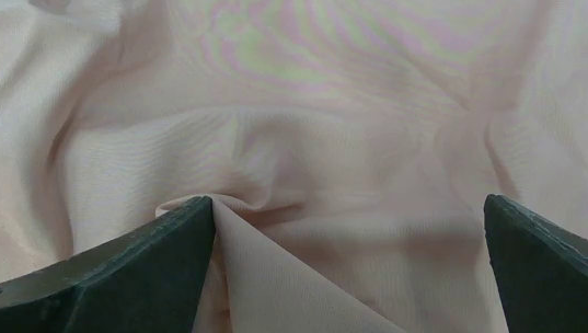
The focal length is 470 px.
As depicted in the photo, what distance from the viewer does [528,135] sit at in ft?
0.556

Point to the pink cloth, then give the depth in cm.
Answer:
(327, 83), 18.5 cm

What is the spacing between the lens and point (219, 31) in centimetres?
18.7

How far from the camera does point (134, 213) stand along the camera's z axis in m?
0.157

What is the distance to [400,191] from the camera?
0.167 m

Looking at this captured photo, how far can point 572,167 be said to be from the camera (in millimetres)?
173

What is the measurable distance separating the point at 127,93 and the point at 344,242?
9.3cm

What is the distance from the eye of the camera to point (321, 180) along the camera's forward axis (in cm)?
16.4

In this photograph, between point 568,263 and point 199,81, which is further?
point 199,81

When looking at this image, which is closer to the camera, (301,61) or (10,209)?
(10,209)

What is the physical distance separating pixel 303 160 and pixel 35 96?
0.291 feet

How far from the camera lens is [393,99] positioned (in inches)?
7.28

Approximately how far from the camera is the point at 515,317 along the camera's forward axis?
0.117m

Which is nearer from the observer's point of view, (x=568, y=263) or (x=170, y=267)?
(x=568, y=263)

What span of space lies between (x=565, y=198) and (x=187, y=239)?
0.138 m

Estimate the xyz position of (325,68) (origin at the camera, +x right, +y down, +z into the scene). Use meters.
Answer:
(0.013, -0.039, 0.186)

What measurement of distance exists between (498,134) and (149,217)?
0.127m

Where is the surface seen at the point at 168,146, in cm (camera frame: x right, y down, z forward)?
(-4.2, -0.7, 16.6)
